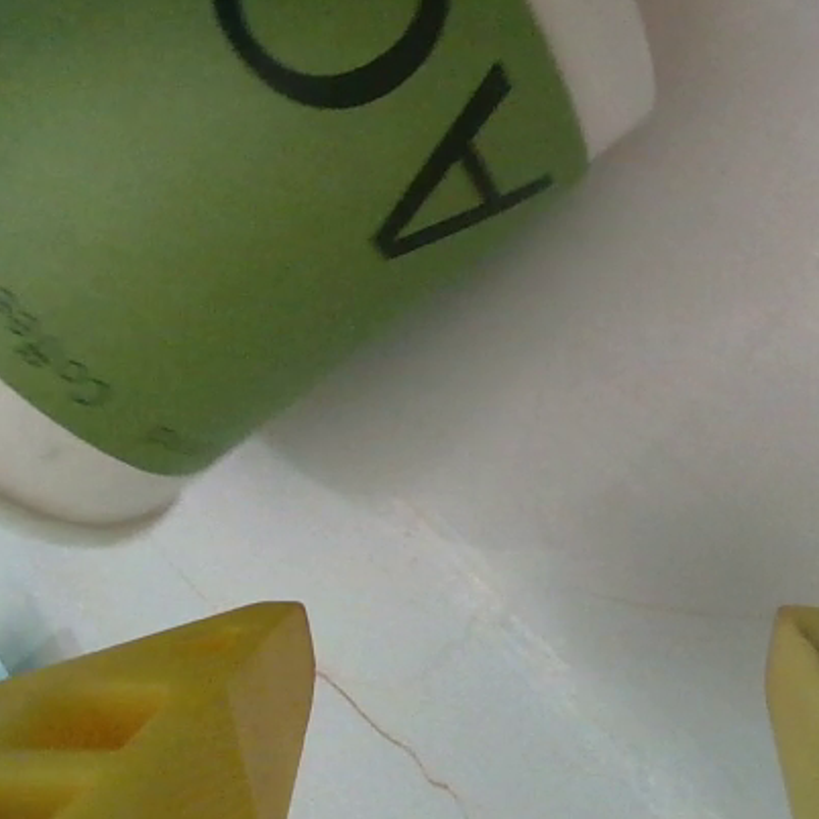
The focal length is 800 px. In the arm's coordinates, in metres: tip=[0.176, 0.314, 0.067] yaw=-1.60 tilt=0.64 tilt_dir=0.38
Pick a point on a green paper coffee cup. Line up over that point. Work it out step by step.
Green paper coffee cup: pixel (196, 139)
Spot straight below the gripper: (628, 573)
Gap right in the image ~ -0.039 m
Gap up in the image ~ 0.060 m
Image right, in the arm's axes = (cos(yaw), sin(yaw)) = (cos(-1.60), sin(-1.60)) = (-0.029, -1.000)
Image up, in the arm's axes = (-sin(yaw), cos(yaw)) = (1.000, -0.029)
Move = gap right * image right + gap up * image up = -0.039 * (-0.029, -1.000) + 0.060 * (1.000, -0.029) = (0.061, 0.037) m
Target = tip + move = (0.176, 0.314) + (0.061, 0.037) = (0.237, 0.351) m
Distance to move = sqrt(0.061**2 + 0.037**2) = 0.071 m
Lined up before the move (within 0.02 m)? 0.071 >= 0.02, so no
